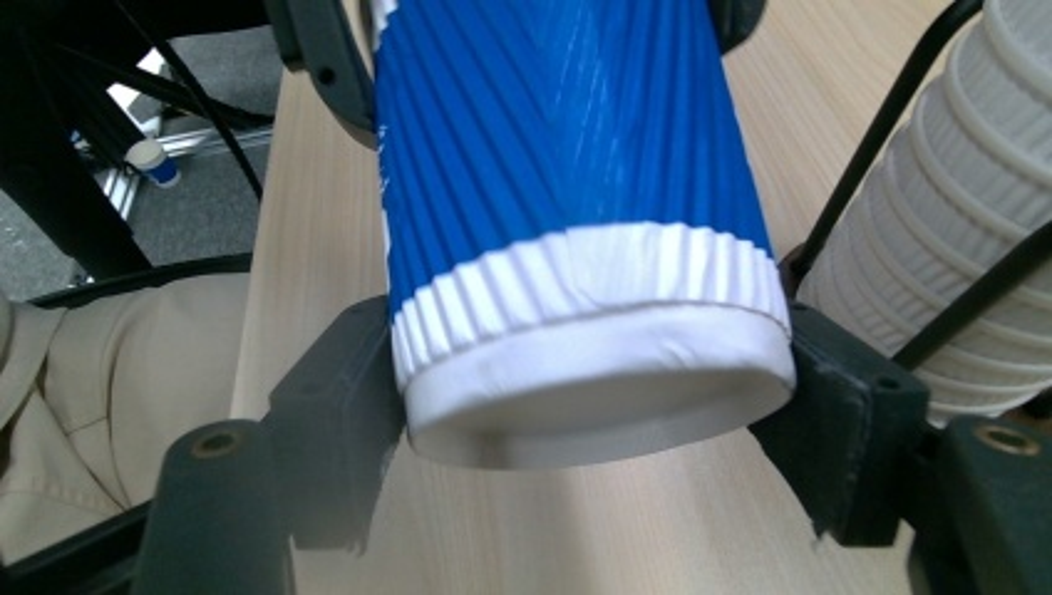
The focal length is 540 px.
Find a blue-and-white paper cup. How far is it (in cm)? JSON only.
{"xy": [589, 318], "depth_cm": 6.0}
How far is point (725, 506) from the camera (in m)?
0.192
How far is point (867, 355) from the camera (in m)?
0.076
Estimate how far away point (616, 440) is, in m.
0.091
